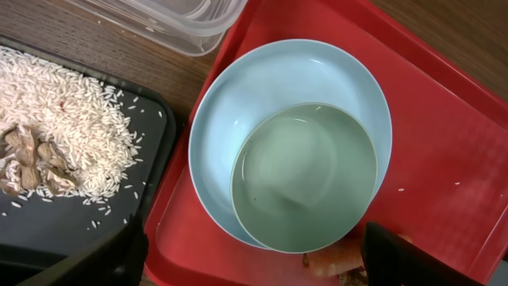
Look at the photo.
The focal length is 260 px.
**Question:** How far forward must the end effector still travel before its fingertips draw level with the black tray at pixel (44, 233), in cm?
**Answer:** Approx. 8.3 centimetres.

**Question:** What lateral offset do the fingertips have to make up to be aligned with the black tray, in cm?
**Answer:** Left by 17.1 centimetres.

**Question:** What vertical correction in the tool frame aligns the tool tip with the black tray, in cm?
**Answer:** Down by 8.6 centimetres.

